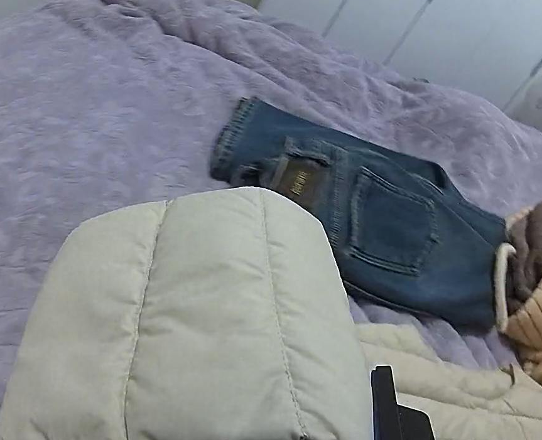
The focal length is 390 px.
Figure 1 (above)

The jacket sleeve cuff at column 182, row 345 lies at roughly 10cm from the camera.
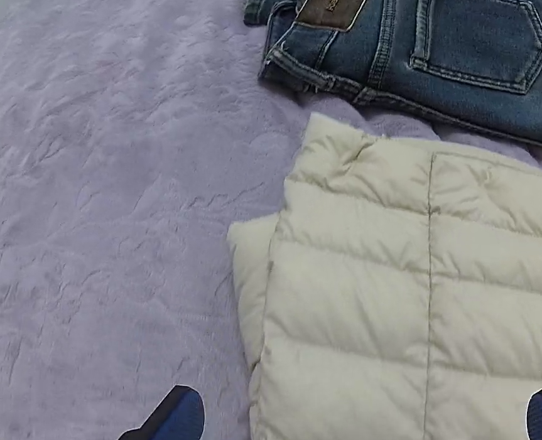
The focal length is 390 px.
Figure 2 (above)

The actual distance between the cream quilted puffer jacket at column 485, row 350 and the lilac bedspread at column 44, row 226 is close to 30cm.
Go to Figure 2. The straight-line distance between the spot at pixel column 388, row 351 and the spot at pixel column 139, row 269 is 17cm.
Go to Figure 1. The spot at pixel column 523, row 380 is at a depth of 39cm.
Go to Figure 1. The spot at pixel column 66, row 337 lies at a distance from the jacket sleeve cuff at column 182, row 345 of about 4cm.
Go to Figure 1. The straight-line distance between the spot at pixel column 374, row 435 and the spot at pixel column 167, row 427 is 5cm.
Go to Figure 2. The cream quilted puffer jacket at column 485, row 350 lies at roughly 14cm from the camera.
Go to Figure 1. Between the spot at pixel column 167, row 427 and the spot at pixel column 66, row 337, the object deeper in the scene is the spot at pixel column 66, row 337.
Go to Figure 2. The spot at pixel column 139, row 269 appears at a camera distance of 24cm.
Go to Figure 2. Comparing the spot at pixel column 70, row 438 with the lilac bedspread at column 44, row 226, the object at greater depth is the lilac bedspread at column 44, row 226.
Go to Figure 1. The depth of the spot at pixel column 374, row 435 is 8cm.
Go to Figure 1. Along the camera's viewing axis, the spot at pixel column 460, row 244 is 49cm out.
